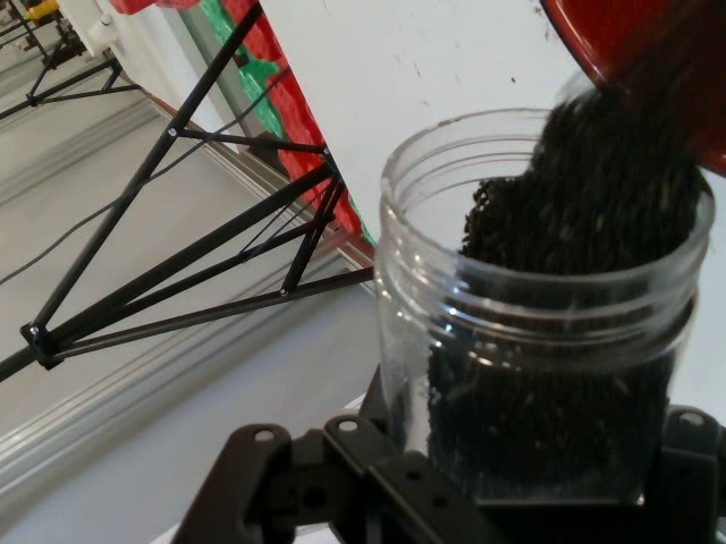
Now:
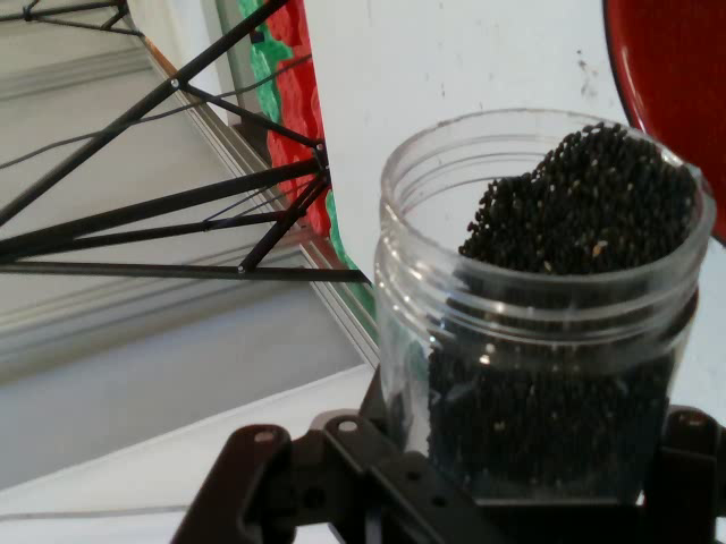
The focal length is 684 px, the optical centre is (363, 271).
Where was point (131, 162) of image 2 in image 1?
[162, 212]
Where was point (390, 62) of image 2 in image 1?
[361, 55]
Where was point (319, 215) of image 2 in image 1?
[347, 215]
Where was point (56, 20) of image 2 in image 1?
[59, 98]
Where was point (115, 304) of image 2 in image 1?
[180, 354]
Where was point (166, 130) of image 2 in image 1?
[186, 172]
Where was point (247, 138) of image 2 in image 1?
[263, 158]
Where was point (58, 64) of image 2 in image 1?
[72, 137]
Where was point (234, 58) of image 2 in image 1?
[225, 86]
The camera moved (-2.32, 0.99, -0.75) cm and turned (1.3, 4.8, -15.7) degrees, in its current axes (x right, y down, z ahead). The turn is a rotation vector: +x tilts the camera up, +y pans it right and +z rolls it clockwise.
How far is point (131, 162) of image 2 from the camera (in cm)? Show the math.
Same point in image 1: (162, 212)
Lens distortion: small
Corrected for the turn = (162, 212) rotated by (-1.3, -4.8, 15.7) degrees = (122, 165)
Parallax in x = 122 - 131 = -9 px, too small to triangulate
Depth ~ 182.0 cm
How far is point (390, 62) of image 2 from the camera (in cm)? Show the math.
Same point in image 1: (361, 55)
Lens distortion: small
Corrected for the turn = (361, 55) rotated by (-1.3, -4.8, 15.7) degrees = (361, 71)
Parallax in x = 361 - 390 = -29 px
Pixels from centre = 361 - 363 = -2 px
Depth = (focal length * move right - pixels from centre * move ahead) / parallax = (684 * (-2.32) - (-2) * (-0.75)) / (-29) = (-1586.88 - 1.5) / (-29) = -1588.38 / (-29) = 54.8 cm
